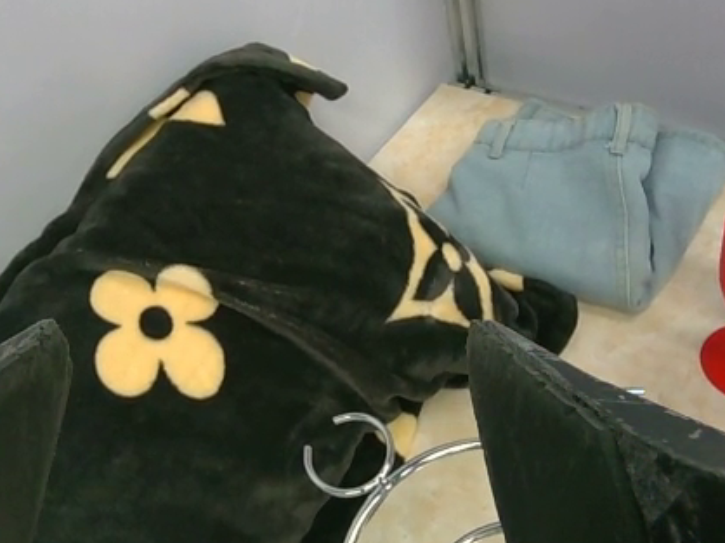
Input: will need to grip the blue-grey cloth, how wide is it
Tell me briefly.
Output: 23.6 centimetres, roughly.
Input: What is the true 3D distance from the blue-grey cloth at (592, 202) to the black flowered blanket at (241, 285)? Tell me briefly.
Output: Just about 37.3 centimetres.
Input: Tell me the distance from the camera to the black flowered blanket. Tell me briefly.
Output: The camera is 46.2 centimetres from the black flowered blanket.
